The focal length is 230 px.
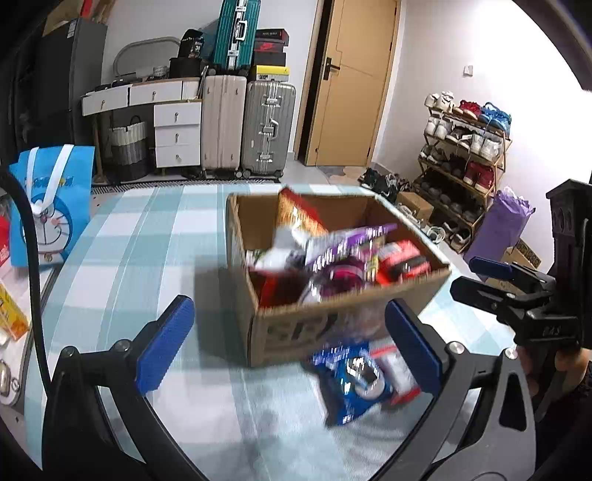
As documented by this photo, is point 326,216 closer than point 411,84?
Yes

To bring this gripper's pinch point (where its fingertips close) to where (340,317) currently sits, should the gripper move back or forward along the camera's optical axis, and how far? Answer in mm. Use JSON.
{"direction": "forward", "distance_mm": 64}

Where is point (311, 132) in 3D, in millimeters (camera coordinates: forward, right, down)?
(2188, 237, -1033)

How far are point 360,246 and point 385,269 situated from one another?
7.8 cm

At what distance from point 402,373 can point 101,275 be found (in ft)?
1.547

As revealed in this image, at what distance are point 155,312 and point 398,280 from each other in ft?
1.049

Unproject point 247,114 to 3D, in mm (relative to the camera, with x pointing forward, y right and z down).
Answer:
(1694, -342, -976)

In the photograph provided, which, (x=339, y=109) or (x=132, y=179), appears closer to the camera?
(x=132, y=179)

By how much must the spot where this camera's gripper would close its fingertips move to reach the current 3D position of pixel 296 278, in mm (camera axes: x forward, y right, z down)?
(93, 8, 12)

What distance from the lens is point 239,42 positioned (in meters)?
1.337

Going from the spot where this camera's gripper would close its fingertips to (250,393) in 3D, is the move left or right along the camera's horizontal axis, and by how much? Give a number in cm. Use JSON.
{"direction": "left", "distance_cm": 4.3}

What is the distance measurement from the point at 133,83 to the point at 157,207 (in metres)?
1.881

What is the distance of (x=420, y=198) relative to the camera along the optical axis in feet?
5.554

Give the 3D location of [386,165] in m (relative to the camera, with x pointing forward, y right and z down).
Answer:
(2.531, 1.204, -0.814)

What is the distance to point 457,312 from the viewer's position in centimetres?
33.1

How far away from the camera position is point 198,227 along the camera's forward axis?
0.436m

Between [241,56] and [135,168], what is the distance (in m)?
1.378

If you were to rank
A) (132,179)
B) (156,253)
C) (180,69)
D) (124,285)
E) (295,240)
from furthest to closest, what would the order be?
(132,179) → (180,69) → (156,253) → (124,285) → (295,240)

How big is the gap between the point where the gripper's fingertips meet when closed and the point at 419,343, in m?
0.079

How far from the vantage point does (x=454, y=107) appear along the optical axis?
136.7 cm

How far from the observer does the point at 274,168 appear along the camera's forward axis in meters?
2.023

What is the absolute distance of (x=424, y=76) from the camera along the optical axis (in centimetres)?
169.0

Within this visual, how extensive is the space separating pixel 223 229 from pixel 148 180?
181.7cm

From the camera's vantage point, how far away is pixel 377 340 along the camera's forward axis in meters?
0.274

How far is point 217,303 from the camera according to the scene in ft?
0.990

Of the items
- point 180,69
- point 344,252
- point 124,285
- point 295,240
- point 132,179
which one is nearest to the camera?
point 344,252
